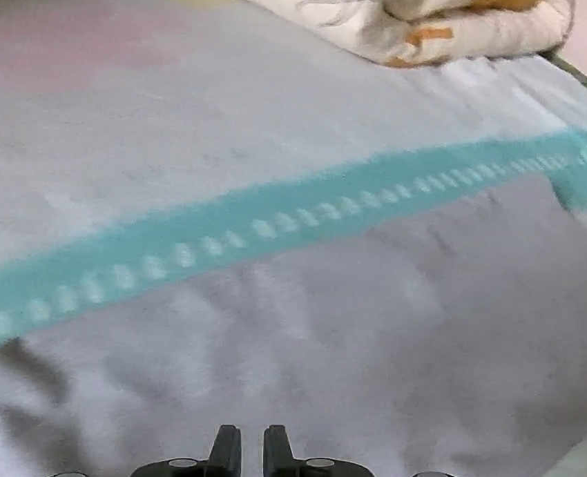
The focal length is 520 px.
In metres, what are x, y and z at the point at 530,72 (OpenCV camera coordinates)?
(0.327, -0.244, 0.636)

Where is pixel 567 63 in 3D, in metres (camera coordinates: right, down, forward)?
(0.437, -0.300, 0.708)

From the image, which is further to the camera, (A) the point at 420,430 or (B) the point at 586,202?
(B) the point at 586,202

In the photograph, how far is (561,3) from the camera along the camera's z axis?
64.1cm

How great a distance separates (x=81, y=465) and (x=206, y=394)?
7.0 cm

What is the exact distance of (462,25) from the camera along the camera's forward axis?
0.54 m

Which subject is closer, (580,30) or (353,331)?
(353,331)

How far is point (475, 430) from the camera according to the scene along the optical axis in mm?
242

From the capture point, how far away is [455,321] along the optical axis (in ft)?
0.99

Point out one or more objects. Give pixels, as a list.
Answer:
- grey pants (259,358)

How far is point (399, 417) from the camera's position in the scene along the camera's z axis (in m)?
0.24

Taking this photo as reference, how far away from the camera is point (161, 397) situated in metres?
0.23

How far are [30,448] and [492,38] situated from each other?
0.63m

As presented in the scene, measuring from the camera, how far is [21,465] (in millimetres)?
183

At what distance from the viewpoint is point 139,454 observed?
0.663 feet

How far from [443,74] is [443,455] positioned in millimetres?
457

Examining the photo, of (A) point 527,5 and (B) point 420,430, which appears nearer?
(B) point 420,430

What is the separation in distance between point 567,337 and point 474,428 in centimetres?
11.5
